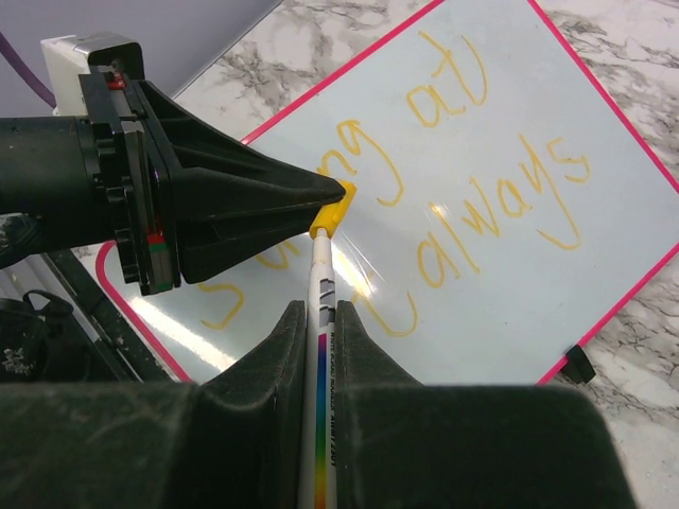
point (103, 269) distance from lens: 29 cm
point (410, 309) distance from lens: 32 cm
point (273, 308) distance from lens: 31 cm
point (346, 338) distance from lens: 11 cm
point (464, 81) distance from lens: 34 cm
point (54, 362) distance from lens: 41 cm
